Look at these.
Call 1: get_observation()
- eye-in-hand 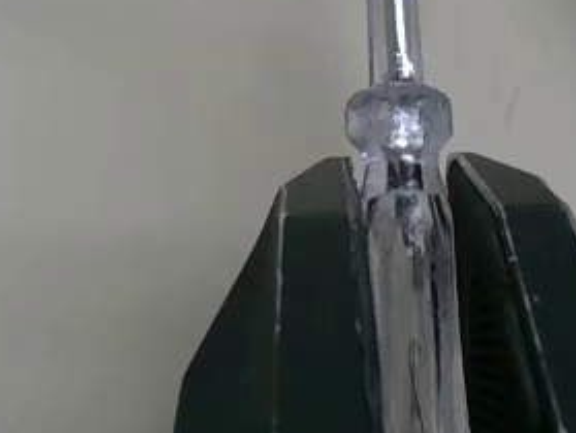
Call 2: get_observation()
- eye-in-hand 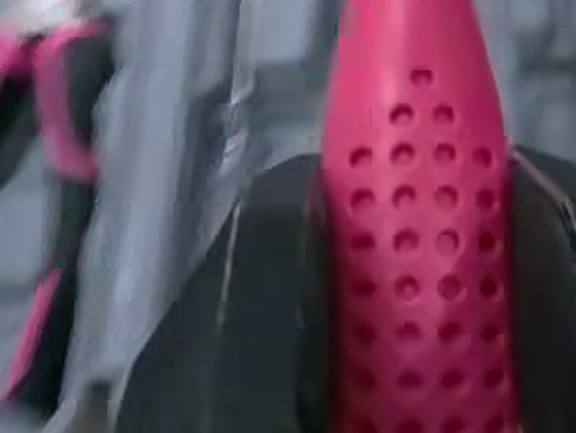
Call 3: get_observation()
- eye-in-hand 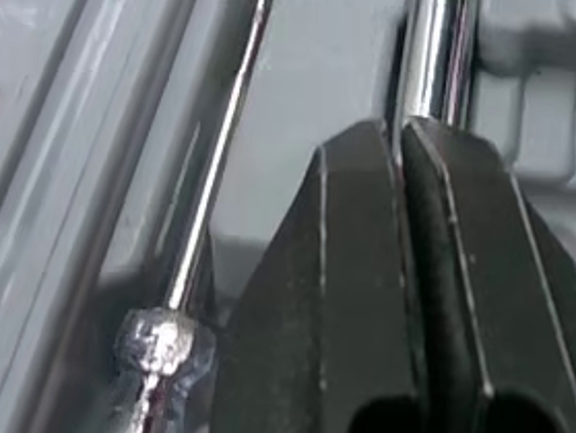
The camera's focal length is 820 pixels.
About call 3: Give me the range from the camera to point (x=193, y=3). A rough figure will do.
Looks like 5 in.
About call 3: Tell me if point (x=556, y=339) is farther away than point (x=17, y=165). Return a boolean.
False
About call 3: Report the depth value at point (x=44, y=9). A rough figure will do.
Somewhere near 5 in.
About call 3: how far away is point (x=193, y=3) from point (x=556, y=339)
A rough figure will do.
I get 3 in.
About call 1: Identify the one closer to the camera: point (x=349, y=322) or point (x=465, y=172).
Point (x=349, y=322), I think.
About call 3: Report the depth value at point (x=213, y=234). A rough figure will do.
Close to 4 in.
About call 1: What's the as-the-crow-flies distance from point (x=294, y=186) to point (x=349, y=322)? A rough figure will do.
Just about 1 in.
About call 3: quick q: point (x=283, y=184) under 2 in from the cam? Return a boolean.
False
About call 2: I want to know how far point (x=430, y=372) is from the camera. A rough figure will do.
The depth is 3 in.
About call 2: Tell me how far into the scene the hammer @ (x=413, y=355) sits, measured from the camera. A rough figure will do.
Roughly 3 in from the viewpoint.
